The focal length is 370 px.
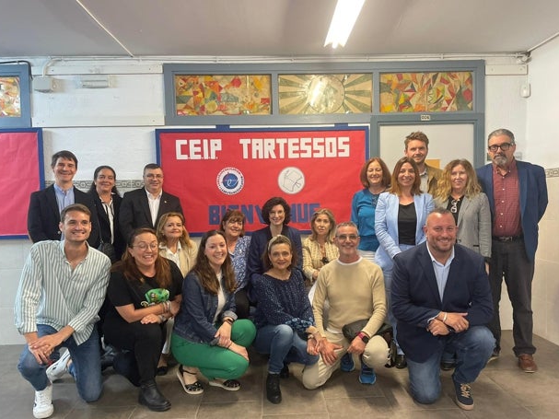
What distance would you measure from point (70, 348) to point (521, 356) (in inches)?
135

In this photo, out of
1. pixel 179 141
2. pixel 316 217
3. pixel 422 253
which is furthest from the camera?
pixel 179 141

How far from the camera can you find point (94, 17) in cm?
302

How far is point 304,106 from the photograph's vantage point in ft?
12.9

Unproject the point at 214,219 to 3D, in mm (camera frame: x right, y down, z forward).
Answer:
(-695, 108, 3942)

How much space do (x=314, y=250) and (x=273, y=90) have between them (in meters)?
1.77

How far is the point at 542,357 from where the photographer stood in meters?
3.13

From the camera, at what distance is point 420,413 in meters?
2.34

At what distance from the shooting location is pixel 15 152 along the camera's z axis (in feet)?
12.5

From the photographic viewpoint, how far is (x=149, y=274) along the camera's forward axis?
2.63 metres

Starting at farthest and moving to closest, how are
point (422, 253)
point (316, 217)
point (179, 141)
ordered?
point (179, 141)
point (316, 217)
point (422, 253)

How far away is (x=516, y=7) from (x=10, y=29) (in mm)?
4232

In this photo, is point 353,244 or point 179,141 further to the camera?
point 179,141

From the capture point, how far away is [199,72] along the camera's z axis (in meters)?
3.85

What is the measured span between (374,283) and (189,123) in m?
2.48

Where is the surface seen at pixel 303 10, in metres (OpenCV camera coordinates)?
(0.19, -1.59, 2.93)

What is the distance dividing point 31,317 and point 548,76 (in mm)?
4829

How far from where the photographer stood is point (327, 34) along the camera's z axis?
326 centimetres

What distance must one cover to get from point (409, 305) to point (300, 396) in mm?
984

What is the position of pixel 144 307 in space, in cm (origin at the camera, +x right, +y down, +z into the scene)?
(-94, 68, 259)

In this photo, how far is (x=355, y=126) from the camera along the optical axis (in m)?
3.89

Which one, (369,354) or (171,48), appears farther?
(171,48)

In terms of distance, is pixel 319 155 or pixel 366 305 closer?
pixel 366 305
